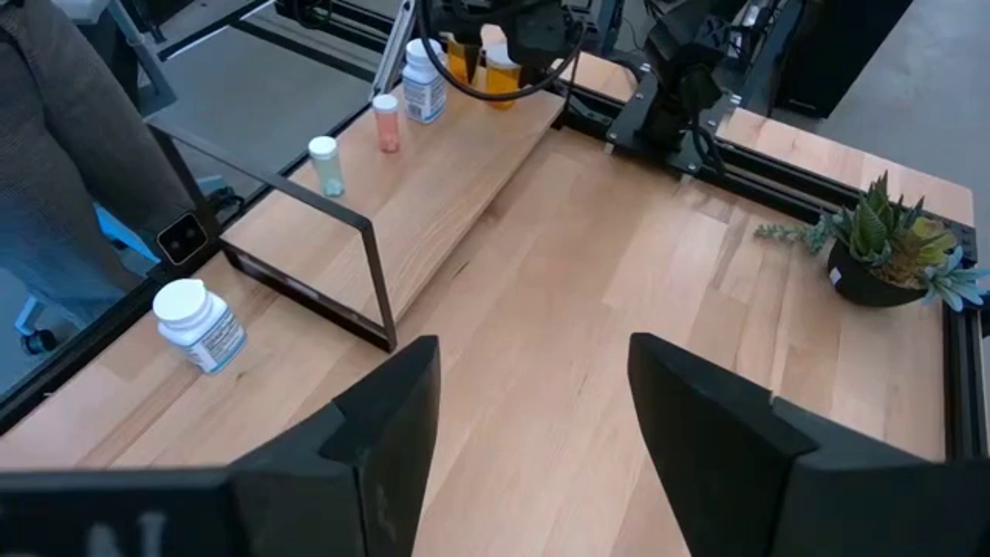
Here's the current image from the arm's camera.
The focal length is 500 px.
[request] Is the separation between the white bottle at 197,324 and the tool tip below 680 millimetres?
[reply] Yes
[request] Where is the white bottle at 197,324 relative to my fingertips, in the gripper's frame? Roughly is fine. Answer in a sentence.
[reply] In the end effector's own frame, reaching the white bottle at 197,324 takes a move of 253 millimetres to the left, 123 millimetres down and 263 millimetres forward.
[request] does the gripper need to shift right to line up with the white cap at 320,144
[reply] No
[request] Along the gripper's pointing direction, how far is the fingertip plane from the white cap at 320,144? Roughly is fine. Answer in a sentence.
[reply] Only counting the approach direction, the white cap at 320,144 is forward of the fingertip plane by 395 millimetres.
